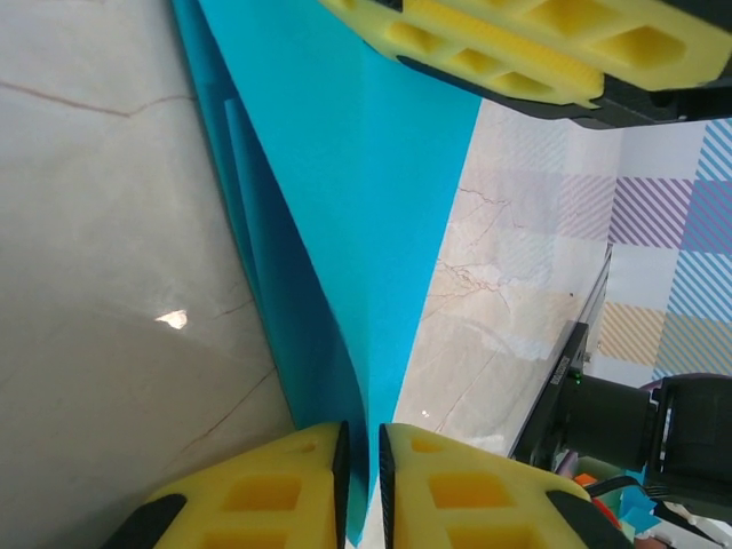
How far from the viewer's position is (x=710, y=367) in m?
0.58

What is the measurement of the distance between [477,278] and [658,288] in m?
0.54

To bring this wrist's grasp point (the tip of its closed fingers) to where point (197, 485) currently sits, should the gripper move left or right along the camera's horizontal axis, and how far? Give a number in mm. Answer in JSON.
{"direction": "left", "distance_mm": 25}

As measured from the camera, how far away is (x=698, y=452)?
0.28 m

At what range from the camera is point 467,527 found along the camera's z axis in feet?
0.19

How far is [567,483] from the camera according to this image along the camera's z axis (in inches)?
2.56

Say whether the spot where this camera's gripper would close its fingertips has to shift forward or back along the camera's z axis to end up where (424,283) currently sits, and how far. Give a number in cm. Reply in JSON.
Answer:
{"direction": "forward", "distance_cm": 2.1}

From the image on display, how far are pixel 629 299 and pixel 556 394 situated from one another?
1.156 ft

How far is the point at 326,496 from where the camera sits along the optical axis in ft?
0.21

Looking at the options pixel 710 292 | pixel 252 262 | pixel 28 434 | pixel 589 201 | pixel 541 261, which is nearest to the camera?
pixel 28 434

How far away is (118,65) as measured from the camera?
5.3 centimetres

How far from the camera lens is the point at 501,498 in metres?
0.07

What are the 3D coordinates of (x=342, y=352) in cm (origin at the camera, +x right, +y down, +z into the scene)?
(-0.3, 1.5, 8.7)

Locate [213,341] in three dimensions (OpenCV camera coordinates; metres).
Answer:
(-0.023, 0.010, 0.071)

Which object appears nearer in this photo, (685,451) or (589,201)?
(685,451)

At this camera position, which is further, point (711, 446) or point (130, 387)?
point (711, 446)

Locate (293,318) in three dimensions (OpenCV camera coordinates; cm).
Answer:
(-1.2, 0.8, 8.2)

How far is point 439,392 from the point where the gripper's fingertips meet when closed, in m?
0.07

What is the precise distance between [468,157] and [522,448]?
22.1 centimetres

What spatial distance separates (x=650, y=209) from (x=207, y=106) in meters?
0.63

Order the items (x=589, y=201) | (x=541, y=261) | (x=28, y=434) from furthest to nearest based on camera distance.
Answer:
(x=589, y=201), (x=541, y=261), (x=28, y=434)

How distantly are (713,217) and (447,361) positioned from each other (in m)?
0.54

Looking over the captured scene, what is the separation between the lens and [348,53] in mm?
75

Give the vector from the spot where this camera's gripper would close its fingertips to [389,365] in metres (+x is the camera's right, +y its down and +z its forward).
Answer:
(0.006, -0.014, 0.013)

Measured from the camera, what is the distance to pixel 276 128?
0.07m

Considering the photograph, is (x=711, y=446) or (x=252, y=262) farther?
(x=711, y=446)

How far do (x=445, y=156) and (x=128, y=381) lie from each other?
0.282ft
